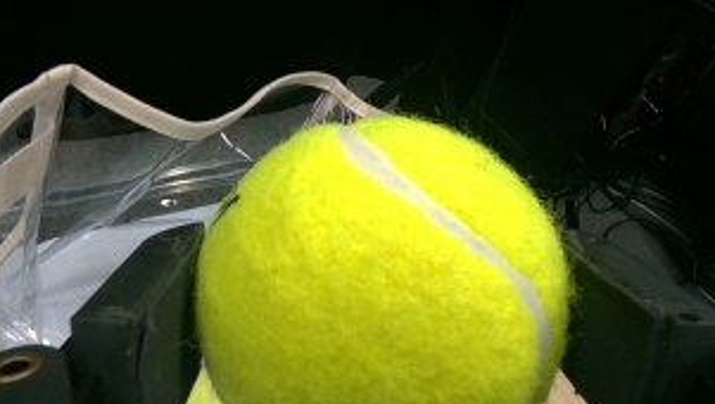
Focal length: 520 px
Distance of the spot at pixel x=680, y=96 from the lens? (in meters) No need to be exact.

1.7 m

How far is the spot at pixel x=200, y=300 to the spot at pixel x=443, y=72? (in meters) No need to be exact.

1.5 m

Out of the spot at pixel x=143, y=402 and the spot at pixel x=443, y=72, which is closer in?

the spot at pixel x=143, y=402

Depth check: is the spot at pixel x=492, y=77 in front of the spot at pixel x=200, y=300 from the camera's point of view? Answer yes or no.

no

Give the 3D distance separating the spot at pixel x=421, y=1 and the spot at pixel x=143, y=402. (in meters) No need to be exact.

1.5 m

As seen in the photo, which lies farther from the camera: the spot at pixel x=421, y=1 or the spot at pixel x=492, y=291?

the spot at pixel x=421, y=1

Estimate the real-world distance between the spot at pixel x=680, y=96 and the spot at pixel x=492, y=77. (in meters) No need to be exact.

0.7 m

